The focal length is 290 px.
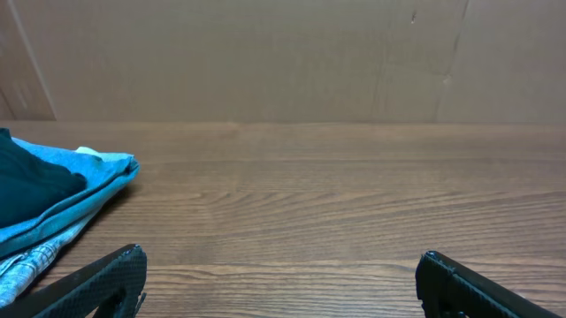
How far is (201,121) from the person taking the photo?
61.1 cm

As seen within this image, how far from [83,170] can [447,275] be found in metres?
0.393

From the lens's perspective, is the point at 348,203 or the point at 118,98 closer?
the point at 348,203

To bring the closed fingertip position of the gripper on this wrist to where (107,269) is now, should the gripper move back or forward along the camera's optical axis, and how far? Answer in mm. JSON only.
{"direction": "back", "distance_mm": 20}

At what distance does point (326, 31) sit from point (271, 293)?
46.5 cm

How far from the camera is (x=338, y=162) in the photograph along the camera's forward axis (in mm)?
478

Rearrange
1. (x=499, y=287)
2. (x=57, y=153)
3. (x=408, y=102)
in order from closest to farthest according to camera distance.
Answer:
(x=499, y=287)
(x=57, y=153)
(x=408, y=102)

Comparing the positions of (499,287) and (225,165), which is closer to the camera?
(499,287)

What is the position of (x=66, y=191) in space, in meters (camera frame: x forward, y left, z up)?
(0.304, 0.233, -0.033)

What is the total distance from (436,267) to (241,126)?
1.758 ft

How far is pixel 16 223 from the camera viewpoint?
26.6 cm

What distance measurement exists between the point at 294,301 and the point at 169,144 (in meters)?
0.373

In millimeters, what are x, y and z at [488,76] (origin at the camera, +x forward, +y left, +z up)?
(598, -429, 177)

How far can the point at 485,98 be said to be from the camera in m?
0.621

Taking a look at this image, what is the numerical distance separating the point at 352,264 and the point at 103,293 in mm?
266

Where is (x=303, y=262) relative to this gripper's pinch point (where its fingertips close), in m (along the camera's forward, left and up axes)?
(0.205, -0.021, -0.074)

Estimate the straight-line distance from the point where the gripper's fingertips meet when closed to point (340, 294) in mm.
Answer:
205

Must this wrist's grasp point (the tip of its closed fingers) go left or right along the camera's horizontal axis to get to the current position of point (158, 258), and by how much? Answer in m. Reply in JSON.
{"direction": "left", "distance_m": 0.131}

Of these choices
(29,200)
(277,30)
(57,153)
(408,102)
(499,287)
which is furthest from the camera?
(408,102)

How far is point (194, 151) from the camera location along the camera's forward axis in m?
0.500

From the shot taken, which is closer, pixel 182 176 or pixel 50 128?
pixel 182 176

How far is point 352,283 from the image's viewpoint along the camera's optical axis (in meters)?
0.280

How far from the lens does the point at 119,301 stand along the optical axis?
0.271ft

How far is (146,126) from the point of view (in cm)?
58.2

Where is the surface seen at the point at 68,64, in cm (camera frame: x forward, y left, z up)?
(54.7, 41.6, 18.4)

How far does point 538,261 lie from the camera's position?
307 millimetres

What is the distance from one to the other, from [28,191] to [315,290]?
0.294 metres
